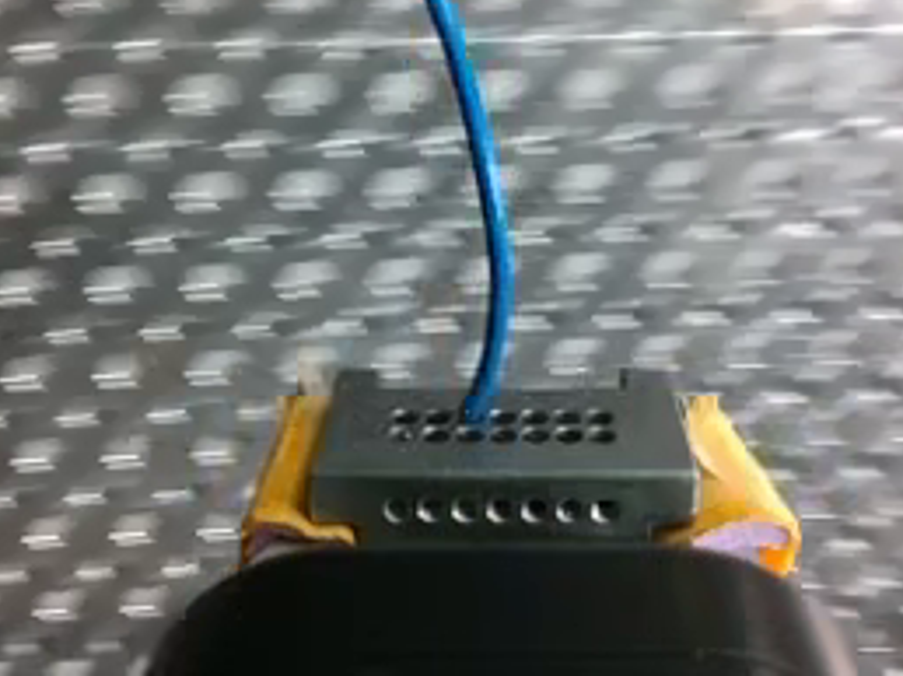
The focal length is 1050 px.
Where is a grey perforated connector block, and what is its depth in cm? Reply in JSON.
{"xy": [575, 471], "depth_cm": 10.7}
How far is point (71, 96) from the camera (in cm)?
21.3
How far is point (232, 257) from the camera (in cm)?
22.6
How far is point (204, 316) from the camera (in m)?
0.23
